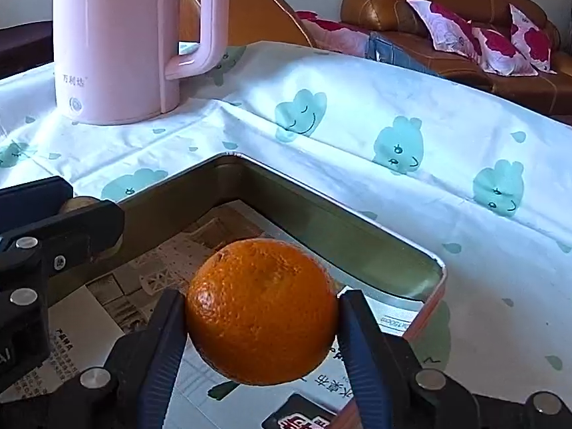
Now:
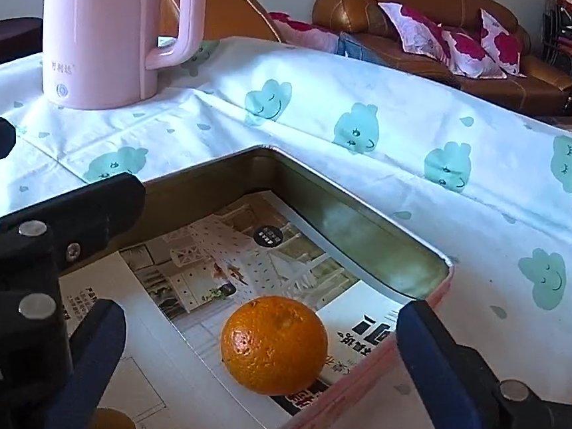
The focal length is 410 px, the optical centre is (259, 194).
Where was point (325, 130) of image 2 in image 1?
[364, 147]
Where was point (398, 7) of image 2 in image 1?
[427, 4]
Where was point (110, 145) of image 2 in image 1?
[127, 167]
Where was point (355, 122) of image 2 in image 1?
[397, 137]
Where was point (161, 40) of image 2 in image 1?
[183, 47]
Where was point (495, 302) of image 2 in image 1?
[551, 351]
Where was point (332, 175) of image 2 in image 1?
[374, 201]
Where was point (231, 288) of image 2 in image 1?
hidden
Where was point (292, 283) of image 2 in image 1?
hidden
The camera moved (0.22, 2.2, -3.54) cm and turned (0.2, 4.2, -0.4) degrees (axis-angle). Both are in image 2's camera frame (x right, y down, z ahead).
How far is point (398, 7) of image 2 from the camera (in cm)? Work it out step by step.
Same point in image 1: (427, 4)
Lens distortion: too large to triangulate
Estimated depth ~ 208.5 cm
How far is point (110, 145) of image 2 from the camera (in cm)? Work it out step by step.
Same point in image 1: (127, 167)
Lens distortion: too large to triangulate
Estimated depth ~ 34.0 cm
